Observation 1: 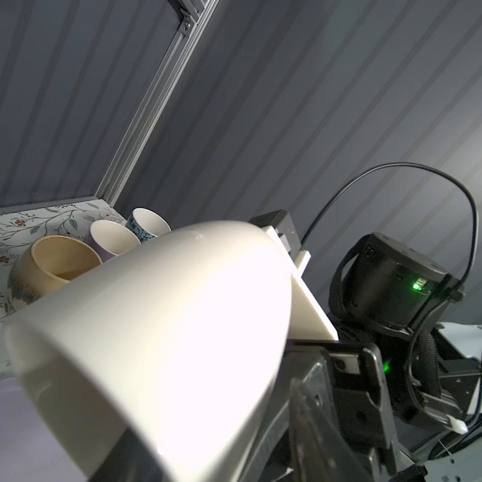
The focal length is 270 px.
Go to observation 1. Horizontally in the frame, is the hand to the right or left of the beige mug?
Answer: right
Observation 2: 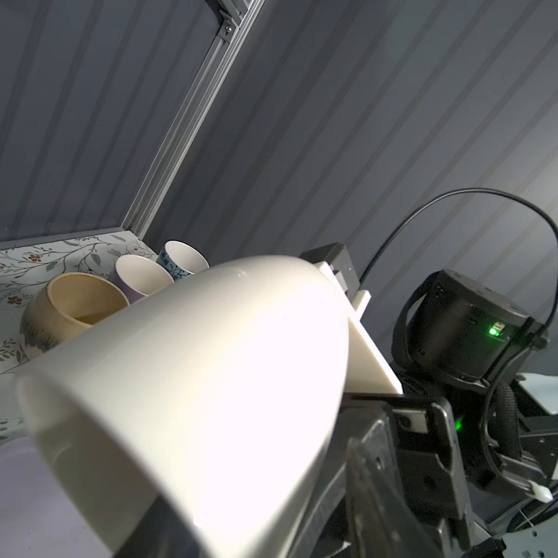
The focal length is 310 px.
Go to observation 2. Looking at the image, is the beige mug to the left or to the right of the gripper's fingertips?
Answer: left
